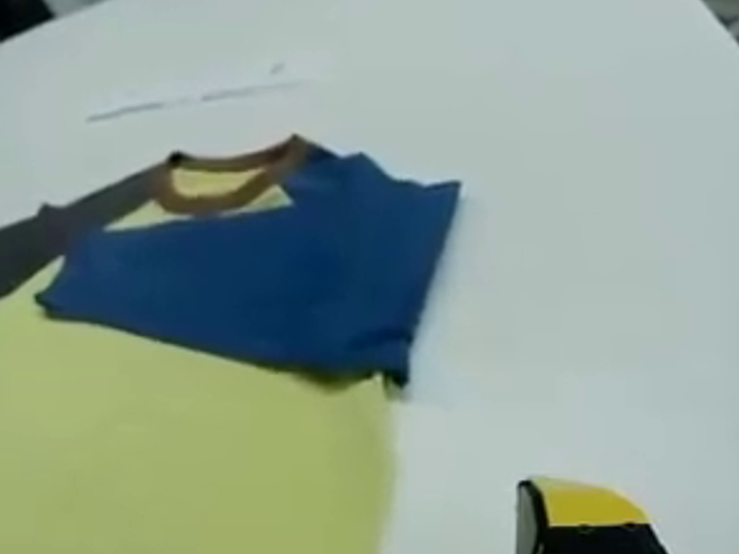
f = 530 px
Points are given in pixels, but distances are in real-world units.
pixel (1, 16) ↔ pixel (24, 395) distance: 2.751m
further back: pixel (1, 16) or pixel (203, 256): pixel (1, 16)
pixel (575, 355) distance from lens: 0.253m
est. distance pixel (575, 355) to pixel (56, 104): 0.725m
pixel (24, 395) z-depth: 0.299m
